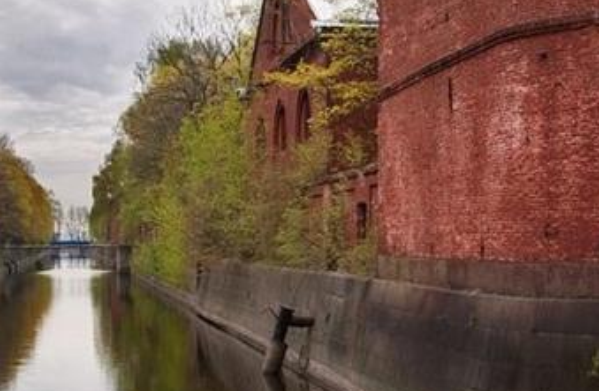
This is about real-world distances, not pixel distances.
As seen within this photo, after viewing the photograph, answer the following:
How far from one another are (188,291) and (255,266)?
20.7 m

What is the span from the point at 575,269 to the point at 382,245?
9381 mm

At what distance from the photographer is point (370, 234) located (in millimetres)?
28376

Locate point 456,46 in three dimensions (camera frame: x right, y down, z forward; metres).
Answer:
(2.64, -2.49, 20.88)

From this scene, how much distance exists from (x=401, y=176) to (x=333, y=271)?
6846 mm

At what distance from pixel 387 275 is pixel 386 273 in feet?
0.48

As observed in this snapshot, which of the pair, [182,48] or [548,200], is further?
[182,48]

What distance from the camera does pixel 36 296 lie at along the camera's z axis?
75.0m

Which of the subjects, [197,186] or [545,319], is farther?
[197,186]

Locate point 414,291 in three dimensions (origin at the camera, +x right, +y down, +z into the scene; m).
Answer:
(1.98, 1.65, 21.49)

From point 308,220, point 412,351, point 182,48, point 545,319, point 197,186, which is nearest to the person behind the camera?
point 545,319

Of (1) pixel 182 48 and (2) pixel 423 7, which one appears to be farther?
(1) pixel 182 48

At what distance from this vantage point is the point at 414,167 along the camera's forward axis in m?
23.4

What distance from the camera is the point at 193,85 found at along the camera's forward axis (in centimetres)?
6529

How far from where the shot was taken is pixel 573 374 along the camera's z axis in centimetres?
1591

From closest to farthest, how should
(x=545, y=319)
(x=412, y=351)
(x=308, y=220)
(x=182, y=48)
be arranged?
(x=545, y=319) < (x=412, y=351) < (x=308, y=220) < (x=182, y=48)

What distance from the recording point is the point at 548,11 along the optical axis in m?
17.5

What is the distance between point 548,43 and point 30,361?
69.6 ft

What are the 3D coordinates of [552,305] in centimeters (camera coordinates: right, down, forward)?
(336, 146, 1656)

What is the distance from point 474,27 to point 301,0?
24803 millimetres

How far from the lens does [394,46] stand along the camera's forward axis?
25165 mm

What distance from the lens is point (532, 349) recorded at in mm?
16447

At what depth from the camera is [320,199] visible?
3608 centimetres
